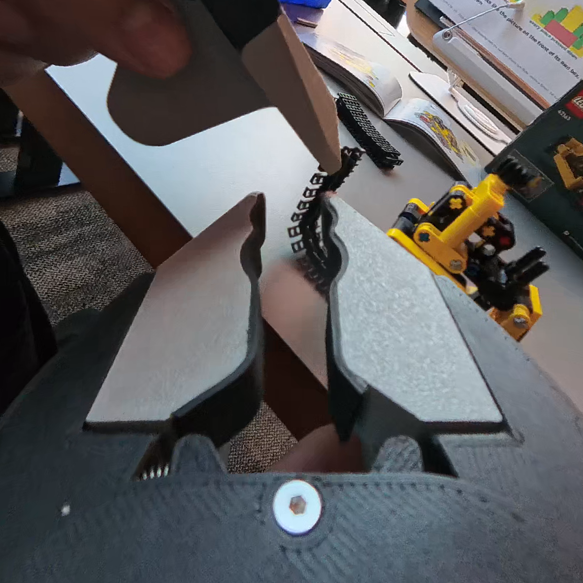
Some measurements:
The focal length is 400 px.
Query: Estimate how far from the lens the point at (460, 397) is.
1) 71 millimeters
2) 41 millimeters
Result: 1)
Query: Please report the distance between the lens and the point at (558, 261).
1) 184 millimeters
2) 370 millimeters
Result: 2)
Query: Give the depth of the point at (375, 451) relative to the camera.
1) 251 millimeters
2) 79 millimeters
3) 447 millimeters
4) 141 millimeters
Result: 2)
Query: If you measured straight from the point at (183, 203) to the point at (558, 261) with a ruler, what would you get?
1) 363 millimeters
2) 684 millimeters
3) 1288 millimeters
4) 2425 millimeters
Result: 1)
